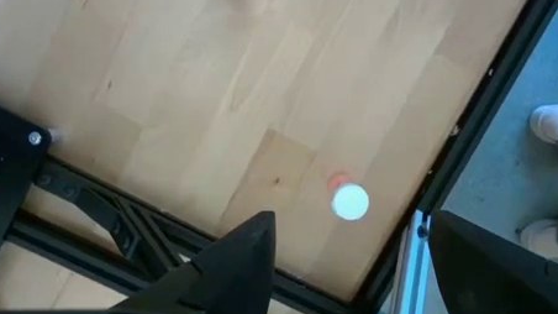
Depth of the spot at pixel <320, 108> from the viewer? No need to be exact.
35 centimetres
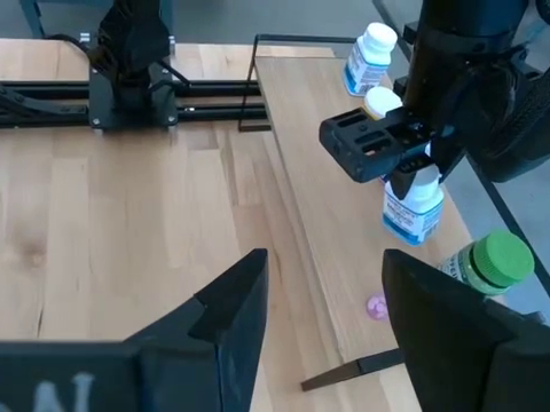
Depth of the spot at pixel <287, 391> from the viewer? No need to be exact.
43 centimetres
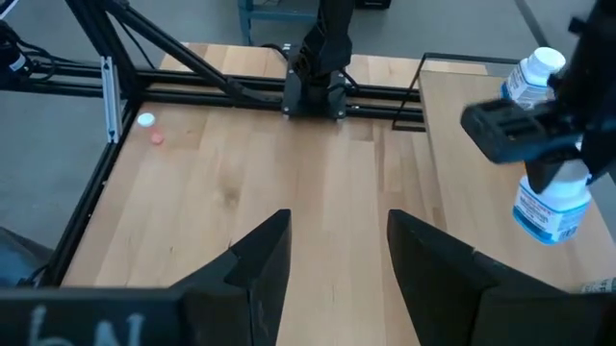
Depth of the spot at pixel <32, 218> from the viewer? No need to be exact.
132 centimetres
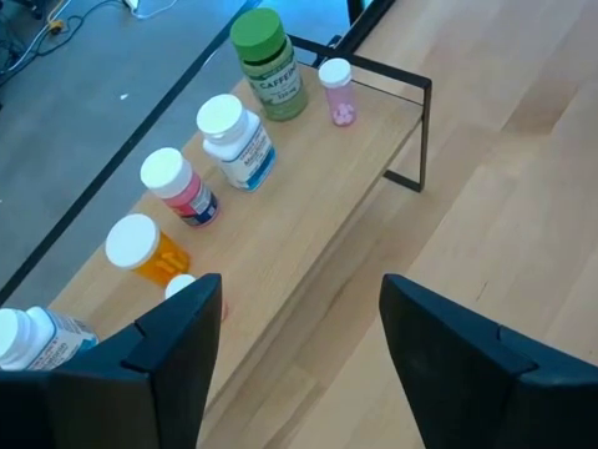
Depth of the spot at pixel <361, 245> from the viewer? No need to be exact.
49 centimetres
